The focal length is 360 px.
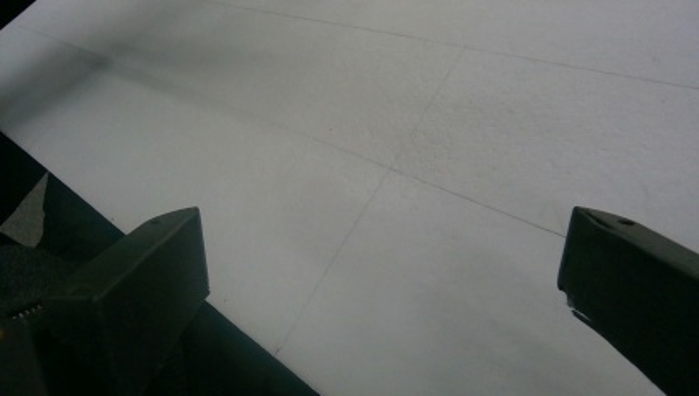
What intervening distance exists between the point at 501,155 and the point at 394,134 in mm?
58

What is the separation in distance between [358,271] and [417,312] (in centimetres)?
3.4

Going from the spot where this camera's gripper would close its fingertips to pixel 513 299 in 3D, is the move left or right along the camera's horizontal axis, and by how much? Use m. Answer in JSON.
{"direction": "right", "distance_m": 0.060}

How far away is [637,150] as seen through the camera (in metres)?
0.161

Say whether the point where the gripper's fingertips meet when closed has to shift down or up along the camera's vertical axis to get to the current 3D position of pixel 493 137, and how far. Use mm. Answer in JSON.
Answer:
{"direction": "up", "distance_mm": 37}

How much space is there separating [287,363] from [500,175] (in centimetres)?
13.5

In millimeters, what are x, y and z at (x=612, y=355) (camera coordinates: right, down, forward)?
(97, 58, 131)

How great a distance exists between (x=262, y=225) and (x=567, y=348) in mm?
154

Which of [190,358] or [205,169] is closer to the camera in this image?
[190,358]

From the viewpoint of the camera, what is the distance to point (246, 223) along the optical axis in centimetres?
20.7

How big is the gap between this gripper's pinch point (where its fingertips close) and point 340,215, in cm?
8.0

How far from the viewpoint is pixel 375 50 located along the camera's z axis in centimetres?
23.9

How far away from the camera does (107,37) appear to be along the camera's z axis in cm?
35.9

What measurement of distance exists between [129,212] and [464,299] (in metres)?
0.218

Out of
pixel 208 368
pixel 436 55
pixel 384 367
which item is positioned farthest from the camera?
pixel 436 55

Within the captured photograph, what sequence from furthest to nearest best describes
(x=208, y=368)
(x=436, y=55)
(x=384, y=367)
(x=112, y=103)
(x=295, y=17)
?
(x=112, y=103) → (x=295, y=17) → (x=436, y=55) → (x=208, y=368) → (x=384, y=367)

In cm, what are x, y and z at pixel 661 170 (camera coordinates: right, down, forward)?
(13.6, -1.2, 15.4)

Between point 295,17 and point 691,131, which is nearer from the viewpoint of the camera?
point 691,131

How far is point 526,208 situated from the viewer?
164 mm

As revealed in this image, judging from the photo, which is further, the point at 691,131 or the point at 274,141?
the point at 274,141

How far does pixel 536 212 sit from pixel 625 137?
0.055m

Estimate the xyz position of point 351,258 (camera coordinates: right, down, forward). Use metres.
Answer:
(0.002, 0.030, 0.179)

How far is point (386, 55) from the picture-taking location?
233 mm

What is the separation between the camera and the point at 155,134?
268mm

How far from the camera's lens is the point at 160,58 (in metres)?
0.313

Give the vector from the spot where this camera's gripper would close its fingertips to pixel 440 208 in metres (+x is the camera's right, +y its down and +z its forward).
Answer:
(0.036, -0.001, 0.064)

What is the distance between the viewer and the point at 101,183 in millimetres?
261
